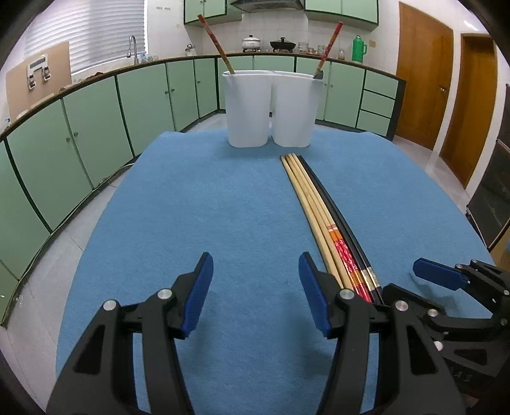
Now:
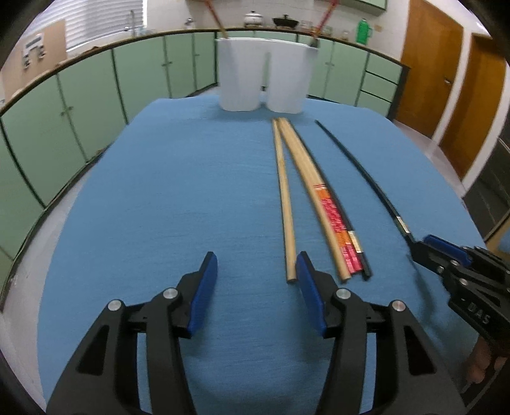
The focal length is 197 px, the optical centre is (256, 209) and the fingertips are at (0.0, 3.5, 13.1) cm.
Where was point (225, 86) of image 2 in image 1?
[234, 122]
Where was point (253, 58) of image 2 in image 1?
[260, 93]
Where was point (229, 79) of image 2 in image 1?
[236, 115]
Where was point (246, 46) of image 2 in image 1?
[252, 81]
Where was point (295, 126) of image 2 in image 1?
[307, 163]
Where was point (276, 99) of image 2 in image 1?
[284, 133]
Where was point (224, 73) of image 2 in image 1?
[232, 108]
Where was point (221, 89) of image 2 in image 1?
[227, 121]
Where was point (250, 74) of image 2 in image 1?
[258, 109]
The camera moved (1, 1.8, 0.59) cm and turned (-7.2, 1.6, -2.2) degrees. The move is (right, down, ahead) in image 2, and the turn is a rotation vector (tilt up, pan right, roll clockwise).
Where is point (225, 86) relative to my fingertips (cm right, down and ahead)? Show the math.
In image 1: (234, 122)
Lens distortion: too large to triangulate
Estimated depth ≈ 25.1 cm
Right of the camera ≈ -4.6 cm
Down from the camera ≈ -18.3 cm
Offset = (right, down, depth) − fingertips = (-4.6, -18.3, 25.1) − (0.0, 3.5, 13.1) = (-4.6, -21.8, 12.0) cm
Between the fingers? no
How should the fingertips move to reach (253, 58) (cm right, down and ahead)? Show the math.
In image 1: (260, 93)
Lens distortion: too large to triangulate
Estimated depth ≈ 21.3 cm
Right of the camera ≈ -0.4 cm
Down from the camera ≈ -20.7 cm
Offset = (right, down, depth) − fingertips = (-0.4, -20.7, 21.3) − (0.0, 3.5, 13.1) = (-0.4, -24.2, 8.2) cm
Between the fingers? no
